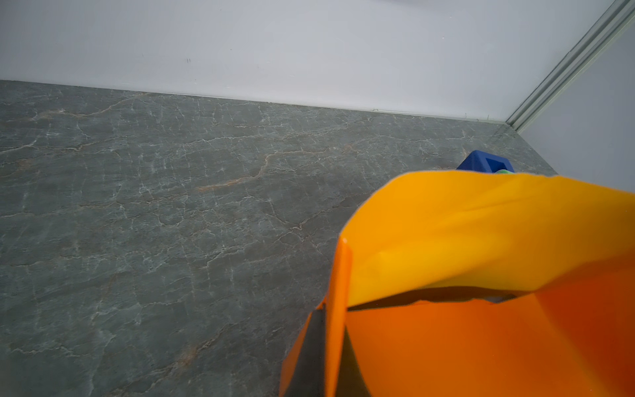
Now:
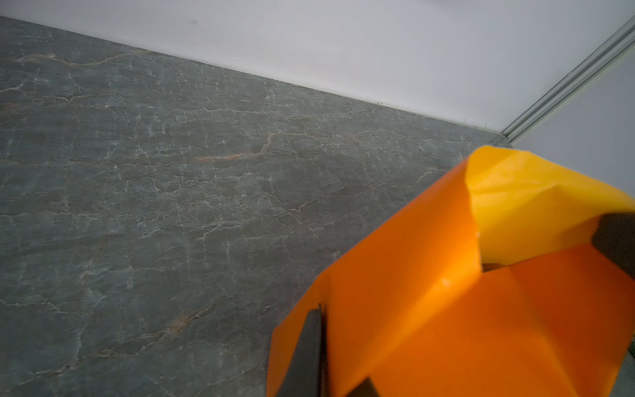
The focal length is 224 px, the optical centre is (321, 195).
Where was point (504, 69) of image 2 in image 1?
[498, 59]
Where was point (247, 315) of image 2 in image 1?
[254, 341]
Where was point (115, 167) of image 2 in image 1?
[121, 207]
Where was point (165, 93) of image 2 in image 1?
[165, 130]
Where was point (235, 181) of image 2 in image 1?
[235, 206]
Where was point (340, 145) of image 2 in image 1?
[337, 157]
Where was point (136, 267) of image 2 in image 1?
[143, 303]
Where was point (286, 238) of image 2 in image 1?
[289, 257]
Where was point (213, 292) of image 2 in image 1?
[219, 321]
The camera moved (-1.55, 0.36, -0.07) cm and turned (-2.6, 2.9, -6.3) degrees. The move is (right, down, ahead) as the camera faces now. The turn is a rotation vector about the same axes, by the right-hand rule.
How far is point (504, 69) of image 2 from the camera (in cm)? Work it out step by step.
Same point in image 1: (498, 59)
Lens distortion: small, but non-square pixels can throw off triangulation
Depth by eye ~ 49.2 cm
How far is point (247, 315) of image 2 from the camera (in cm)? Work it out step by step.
Same point in image 1: (254, 341)
Lens distortion: small, but non-square pixels can throw off triangulation
Depth by eye ~ 20.3 cm
